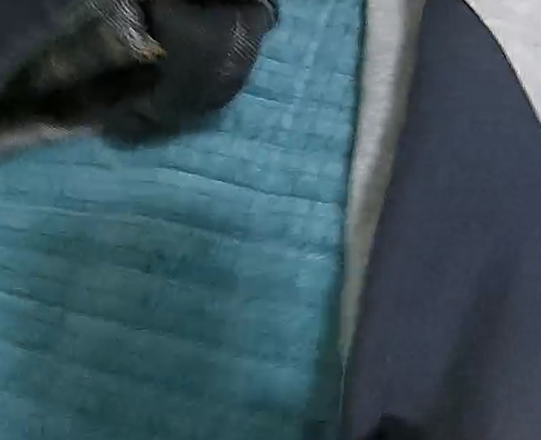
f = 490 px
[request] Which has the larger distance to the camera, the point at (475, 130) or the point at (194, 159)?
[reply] The point at (194, 159)
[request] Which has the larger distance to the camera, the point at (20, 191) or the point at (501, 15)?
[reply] The point at (20, 191)
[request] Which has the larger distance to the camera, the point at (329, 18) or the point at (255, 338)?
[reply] The point at (329, 18)
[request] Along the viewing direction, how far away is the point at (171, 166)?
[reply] ~18.7 cm
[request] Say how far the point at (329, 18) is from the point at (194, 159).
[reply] ~8.5 cm
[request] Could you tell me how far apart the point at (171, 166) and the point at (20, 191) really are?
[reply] ~7.4 cm
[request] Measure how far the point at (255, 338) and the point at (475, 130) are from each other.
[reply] ~10.3 cm
